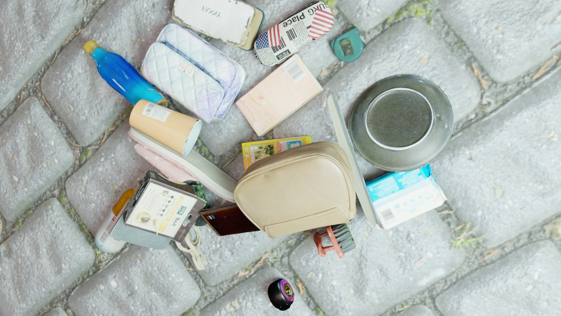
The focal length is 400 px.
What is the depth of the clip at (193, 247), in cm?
87.1
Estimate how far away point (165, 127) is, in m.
0.750
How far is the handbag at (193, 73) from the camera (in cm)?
80.7
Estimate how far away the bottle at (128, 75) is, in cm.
86.0
